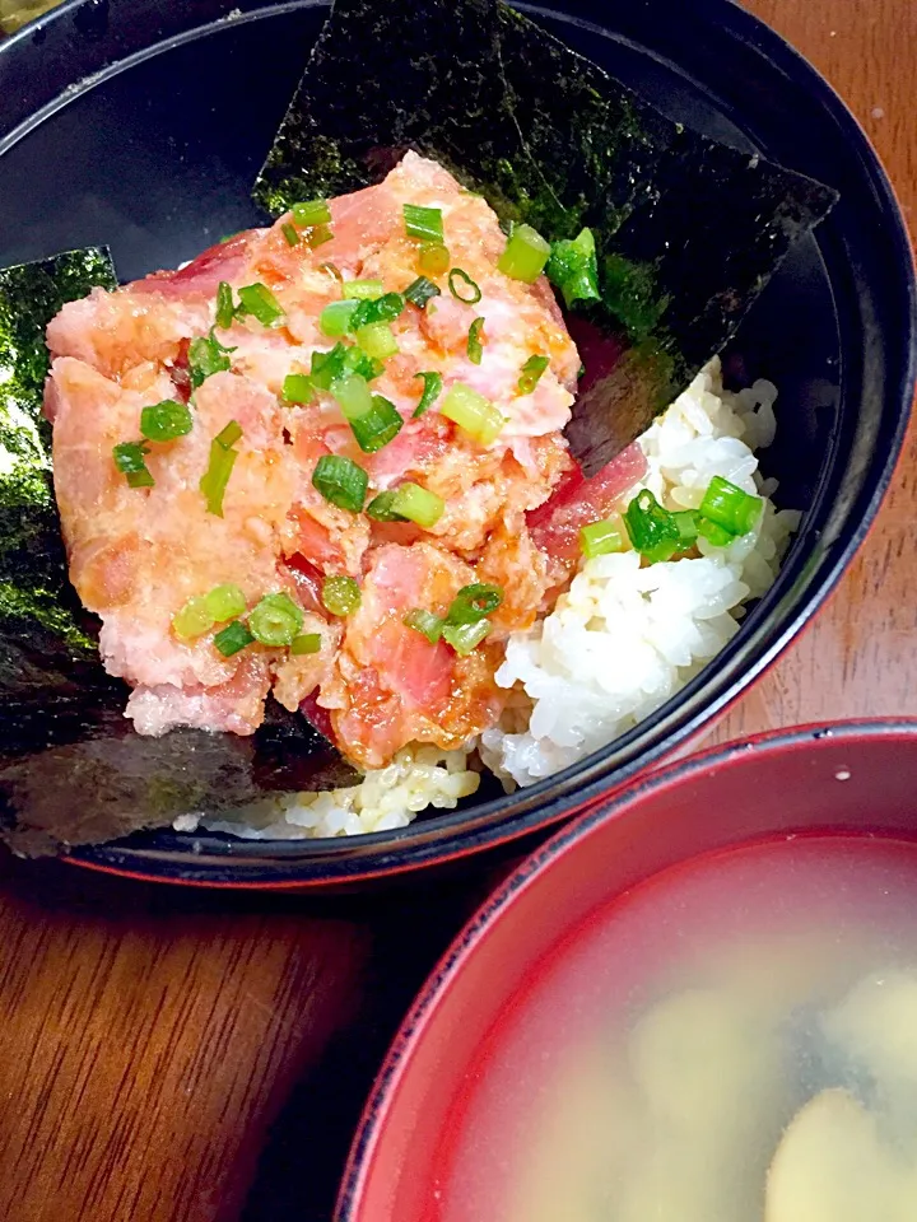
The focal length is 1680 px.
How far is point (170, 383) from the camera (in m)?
0.25
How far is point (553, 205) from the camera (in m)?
0.27
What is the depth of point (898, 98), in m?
0.30
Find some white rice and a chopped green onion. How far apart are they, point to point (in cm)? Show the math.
White rice: pixel (590, 635), depth ≈ 25.5 cm
Chopped green onion: pixel (220, 467), depth ≈ 24.0 cm
Offset across the image ≈ 5.9 cm
Depth offset = 25.5 − 24.0 = 1.5 cm
Straight-line distance = √(offset across the image² + depth offset²) = √(5.9² + 1.5²) = 6.1 cm
